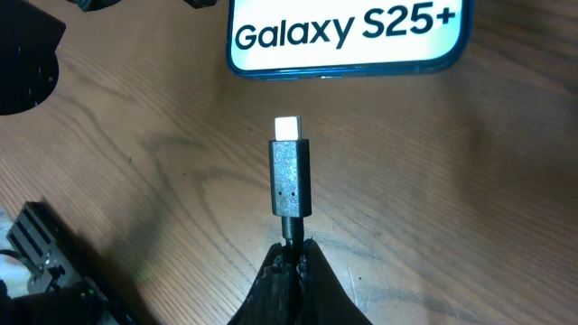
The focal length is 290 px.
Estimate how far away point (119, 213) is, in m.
0.371
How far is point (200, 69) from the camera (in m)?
0.366
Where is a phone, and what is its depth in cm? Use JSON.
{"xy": [295, 39], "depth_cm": 9.3}
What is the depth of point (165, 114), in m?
0.374
